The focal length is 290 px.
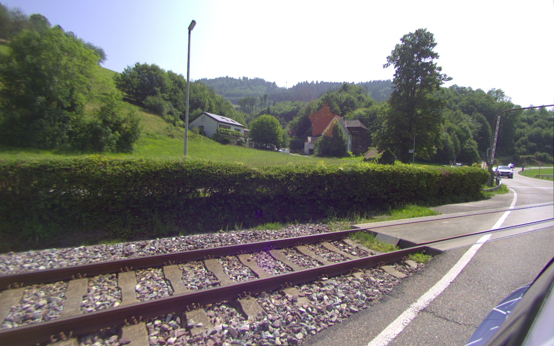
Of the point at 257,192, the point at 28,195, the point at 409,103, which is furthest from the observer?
the point at 409,103

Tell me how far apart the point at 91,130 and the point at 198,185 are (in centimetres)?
4256

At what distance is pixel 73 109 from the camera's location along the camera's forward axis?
4198cm

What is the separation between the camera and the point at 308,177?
839 cm

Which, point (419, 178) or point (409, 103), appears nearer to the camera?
point (419, 178)

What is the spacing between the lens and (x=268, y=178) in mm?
7827

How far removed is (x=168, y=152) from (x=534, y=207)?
5196 centimetres

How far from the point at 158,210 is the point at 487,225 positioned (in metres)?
8.17

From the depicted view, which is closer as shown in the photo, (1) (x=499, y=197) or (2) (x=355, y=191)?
(2) (x=355, y=191)

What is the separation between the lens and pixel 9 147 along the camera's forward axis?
34669 millimetres

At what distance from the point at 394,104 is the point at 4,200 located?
63449 mm

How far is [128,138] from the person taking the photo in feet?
151

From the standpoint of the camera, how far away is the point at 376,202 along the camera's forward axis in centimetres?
1024

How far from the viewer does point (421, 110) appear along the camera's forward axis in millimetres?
63056

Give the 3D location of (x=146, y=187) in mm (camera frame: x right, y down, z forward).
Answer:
(-2871, 395, 6500)

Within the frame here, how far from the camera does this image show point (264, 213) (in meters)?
8.01

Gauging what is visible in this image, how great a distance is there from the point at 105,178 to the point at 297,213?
5083 millimetres

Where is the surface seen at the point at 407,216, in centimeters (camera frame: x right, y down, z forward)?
(402, 133, 858)

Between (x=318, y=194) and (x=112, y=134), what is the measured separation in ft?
150

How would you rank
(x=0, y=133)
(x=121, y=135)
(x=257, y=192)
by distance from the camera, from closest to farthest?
(x=257, y=192) < (x=0, y=133) < (x=121, y=135)

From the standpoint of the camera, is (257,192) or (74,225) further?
(257,192)

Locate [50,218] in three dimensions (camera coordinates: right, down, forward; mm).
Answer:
(-4513, 956, 5813)

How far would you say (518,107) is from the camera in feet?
70.8
